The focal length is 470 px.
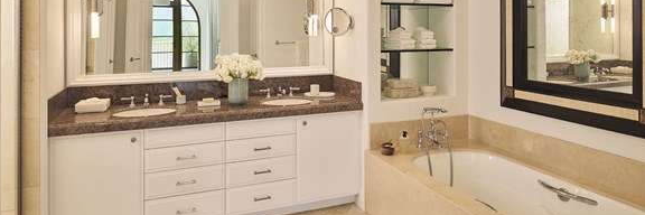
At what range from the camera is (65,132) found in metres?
2.45

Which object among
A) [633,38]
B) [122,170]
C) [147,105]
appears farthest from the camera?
[147,105]

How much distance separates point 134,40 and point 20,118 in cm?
106

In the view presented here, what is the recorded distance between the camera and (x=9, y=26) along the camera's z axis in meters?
2.06

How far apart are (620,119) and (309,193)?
5.97 ft

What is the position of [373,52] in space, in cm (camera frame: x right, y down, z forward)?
(33, -36, 309)

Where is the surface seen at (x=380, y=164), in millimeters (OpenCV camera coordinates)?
(359, 352, 2956)

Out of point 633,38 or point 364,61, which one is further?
point 364,61

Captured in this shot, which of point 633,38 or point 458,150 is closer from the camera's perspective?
point 633,38

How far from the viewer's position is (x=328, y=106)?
3078 mm

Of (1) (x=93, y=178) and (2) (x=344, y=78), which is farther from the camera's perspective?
(2) (x=344, y=78)

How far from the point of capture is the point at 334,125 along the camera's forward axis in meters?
3.15

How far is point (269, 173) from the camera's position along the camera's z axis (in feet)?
9.86

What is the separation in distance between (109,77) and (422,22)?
2.24 metres

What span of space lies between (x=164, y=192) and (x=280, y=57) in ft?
4.38

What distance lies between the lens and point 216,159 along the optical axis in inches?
112

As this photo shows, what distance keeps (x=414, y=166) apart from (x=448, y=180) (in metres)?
0.35

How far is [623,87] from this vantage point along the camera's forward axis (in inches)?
90.1

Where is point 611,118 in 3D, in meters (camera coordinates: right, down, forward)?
(1.42, 0.05, 2.32)

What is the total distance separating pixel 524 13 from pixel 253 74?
67.7 inches

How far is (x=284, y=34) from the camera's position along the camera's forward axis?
3.59 metres

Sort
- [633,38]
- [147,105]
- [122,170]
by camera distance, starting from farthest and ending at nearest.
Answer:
[147,105], [122,170], [633,38]

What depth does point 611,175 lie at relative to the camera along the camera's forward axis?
7.88 feet
